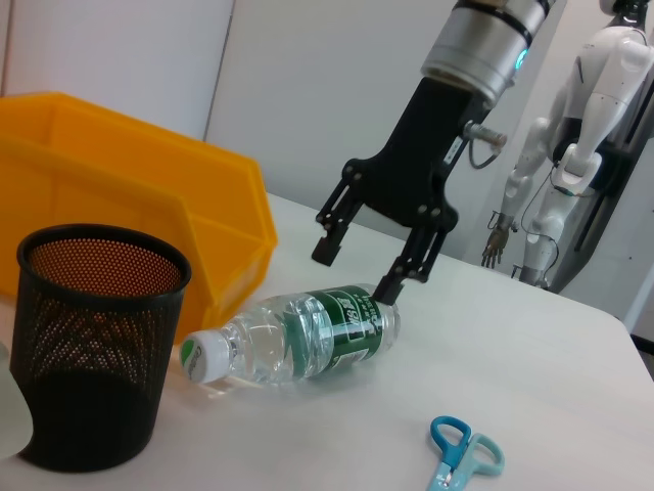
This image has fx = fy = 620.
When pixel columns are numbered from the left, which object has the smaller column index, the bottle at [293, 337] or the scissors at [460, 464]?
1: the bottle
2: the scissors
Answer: 1
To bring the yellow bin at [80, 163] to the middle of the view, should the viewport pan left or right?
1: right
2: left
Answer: 2
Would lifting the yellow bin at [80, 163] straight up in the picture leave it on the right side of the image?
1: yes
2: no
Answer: 2
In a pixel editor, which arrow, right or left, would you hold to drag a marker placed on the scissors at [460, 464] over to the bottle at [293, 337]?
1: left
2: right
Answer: 1
